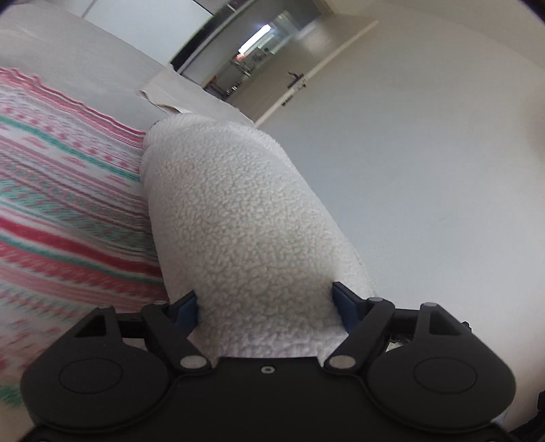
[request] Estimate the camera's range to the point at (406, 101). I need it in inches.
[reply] 52.5
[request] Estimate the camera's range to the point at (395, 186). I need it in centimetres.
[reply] 131.3
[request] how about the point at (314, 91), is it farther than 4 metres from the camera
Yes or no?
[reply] No
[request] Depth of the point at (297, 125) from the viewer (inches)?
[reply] 72.8
